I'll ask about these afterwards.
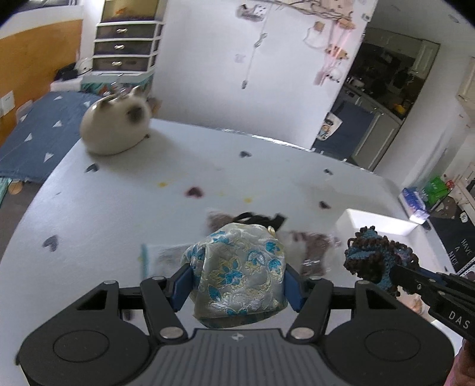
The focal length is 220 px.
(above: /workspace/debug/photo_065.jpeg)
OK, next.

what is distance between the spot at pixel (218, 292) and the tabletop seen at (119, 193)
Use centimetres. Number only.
31.4

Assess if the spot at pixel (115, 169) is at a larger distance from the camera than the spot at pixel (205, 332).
yes

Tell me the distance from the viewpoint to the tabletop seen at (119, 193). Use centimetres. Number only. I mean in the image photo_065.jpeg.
35.0

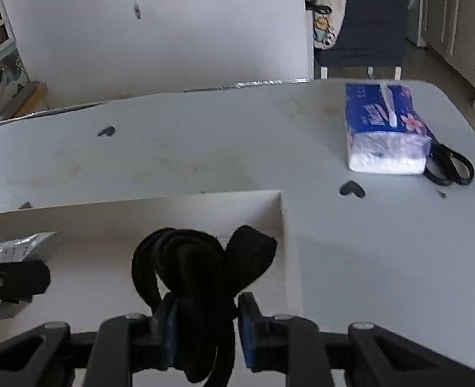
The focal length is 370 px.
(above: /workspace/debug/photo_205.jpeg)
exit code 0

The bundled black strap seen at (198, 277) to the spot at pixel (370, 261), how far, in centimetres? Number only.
22.9

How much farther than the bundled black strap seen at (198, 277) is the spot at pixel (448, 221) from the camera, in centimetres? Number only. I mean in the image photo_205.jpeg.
20.3

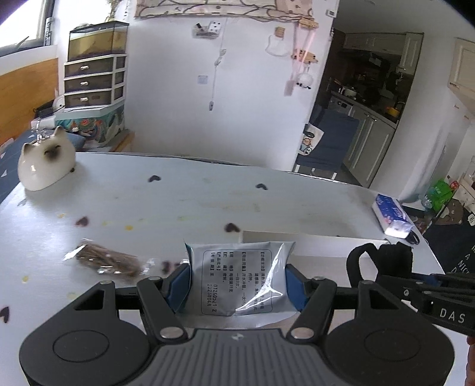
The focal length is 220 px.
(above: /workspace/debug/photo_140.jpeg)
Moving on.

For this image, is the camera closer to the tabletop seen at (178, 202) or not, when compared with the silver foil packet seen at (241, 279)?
no

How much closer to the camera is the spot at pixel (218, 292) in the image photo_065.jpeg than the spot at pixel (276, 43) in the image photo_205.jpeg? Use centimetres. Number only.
118.2

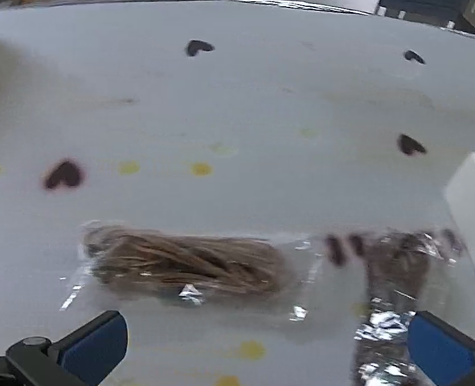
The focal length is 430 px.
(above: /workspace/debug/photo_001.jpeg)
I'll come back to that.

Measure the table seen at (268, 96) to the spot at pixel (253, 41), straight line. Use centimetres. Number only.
9.6

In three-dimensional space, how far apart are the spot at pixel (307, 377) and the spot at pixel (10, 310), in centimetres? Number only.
18.2

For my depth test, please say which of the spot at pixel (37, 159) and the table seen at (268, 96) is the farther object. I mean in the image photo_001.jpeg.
table seen at (268, 96)

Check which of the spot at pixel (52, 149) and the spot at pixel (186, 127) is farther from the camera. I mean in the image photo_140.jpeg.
spot at pixel (186, 127)

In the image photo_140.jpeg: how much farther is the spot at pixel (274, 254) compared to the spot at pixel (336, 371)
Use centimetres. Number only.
10.9

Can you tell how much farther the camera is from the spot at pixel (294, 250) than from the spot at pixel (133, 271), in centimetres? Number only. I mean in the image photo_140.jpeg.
8.0

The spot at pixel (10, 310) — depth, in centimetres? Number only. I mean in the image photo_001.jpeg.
22.5

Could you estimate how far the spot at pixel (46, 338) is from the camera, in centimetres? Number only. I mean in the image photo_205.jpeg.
7.5

